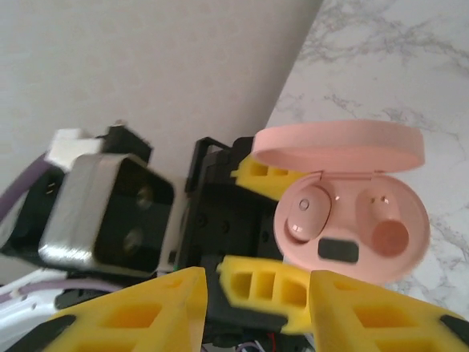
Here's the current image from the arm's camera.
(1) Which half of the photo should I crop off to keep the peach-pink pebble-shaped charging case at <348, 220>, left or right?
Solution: left
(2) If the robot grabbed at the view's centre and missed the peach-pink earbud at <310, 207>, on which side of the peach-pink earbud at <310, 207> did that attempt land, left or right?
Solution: left
